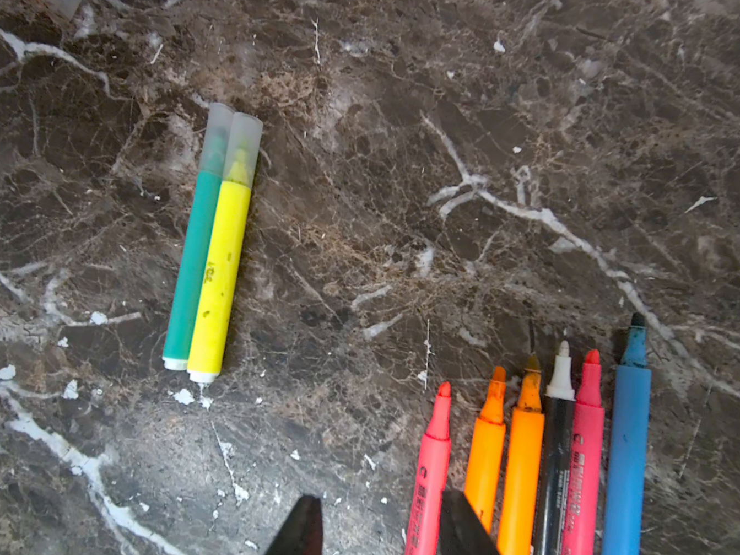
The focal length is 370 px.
The red pen @ column 431, row 472 is on the left or the right of the end effector? Use a full sentence.
Answer:
To line up with the red pen @ column 431, row 472, the gripper must shift right.
Figure out the three-component gripper-frame offset to the translucent pen cap @ column 247, row 127. Use a full sentence.
Answer:
The arm brings its fingertips to the translucent pen cap @ column 247, row 127 by translating the gripper 0.073 metres left, 0.078 metres up and 0.154 metres forward.
How far does the hand need to go straight ahead to be even with the red pen @ column 431, row 472? Use a full sentence.
Answer:
The remaining forward travel before the fingers are even with the red pen @ column 431, row 472 is 0.067 metres.
How far away from the fingertips is the blue pen @ column 633, row 375? Use a full sentence.
Answer:
The blue pen @ column 633, row 375 sits 0.155 metres from the gripper's fingertips.
